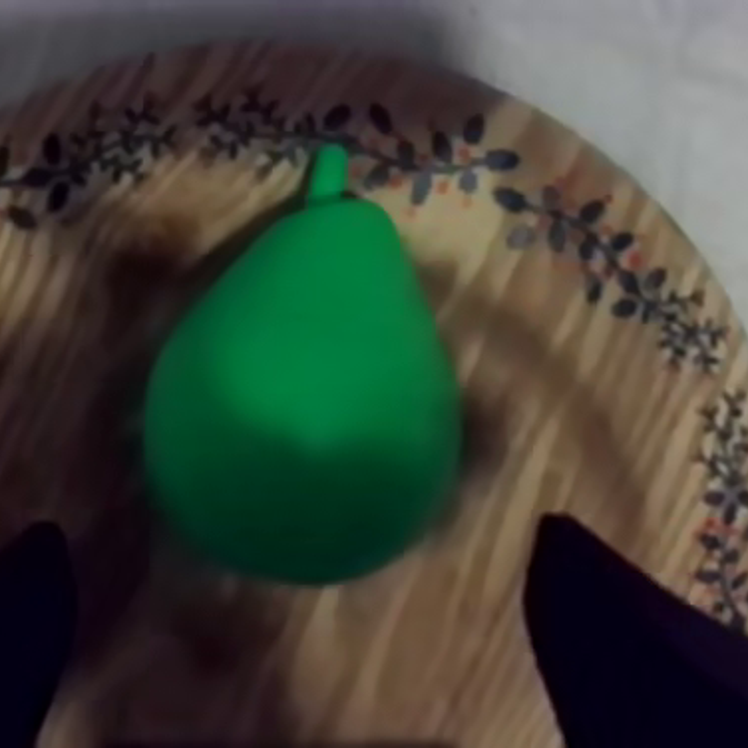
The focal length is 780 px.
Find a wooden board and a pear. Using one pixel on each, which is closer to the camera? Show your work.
Wooden board: pixel (22, 265), depth ≈ 17.4 cm
Pear: pixel (301, 418), depth ≈ 13.5 cm
Depths: 13.5 < 17.4
Closer to the camera: pear
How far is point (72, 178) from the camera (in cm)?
17.1
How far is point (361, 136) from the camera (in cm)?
17.6
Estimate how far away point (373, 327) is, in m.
0.142
